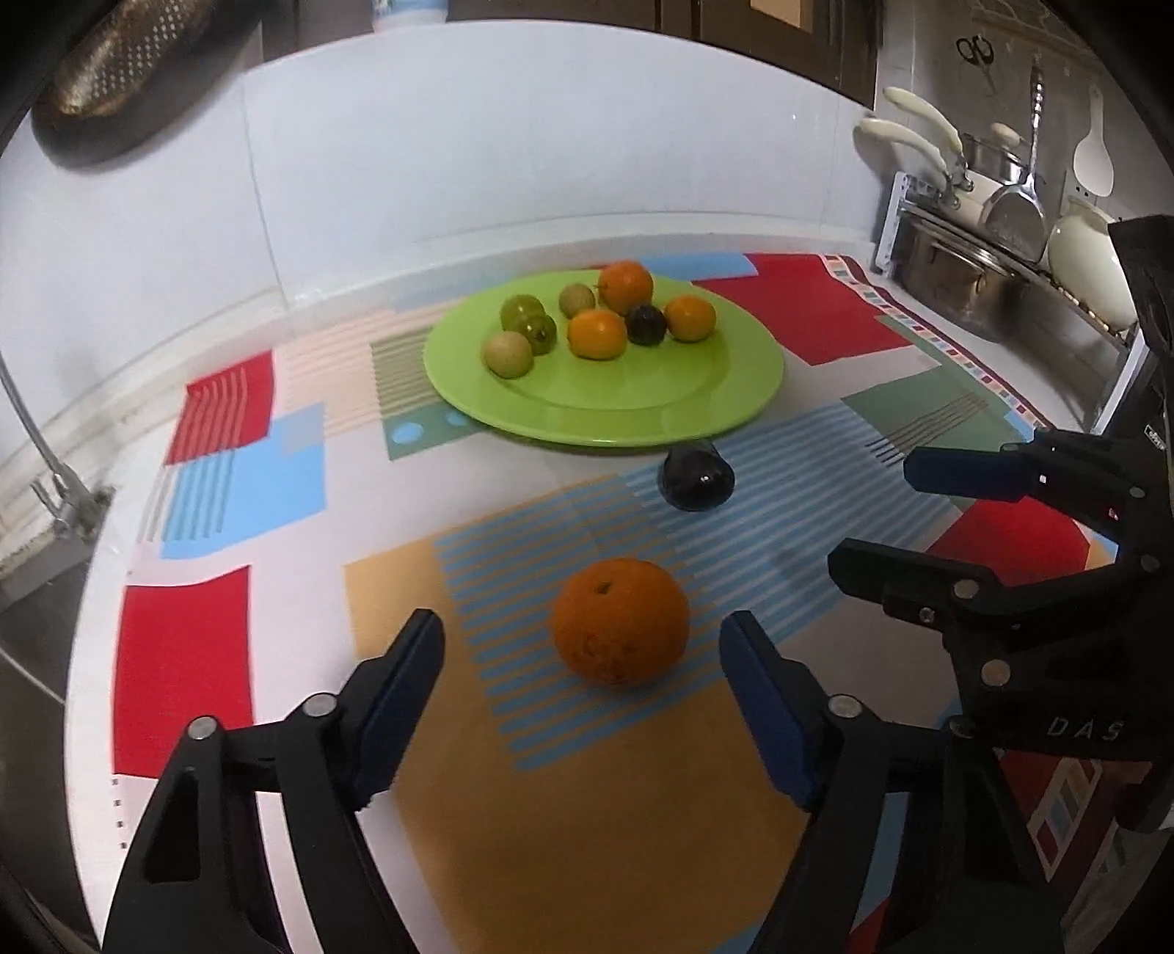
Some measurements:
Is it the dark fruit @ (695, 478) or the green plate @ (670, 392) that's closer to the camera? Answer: The dark fruit
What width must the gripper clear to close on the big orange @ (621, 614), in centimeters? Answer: About 4.1 cm
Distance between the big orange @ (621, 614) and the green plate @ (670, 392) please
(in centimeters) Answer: About 15.7 cm
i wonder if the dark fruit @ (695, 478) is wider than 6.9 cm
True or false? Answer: False
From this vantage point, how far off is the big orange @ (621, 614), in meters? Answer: About 0.121 m
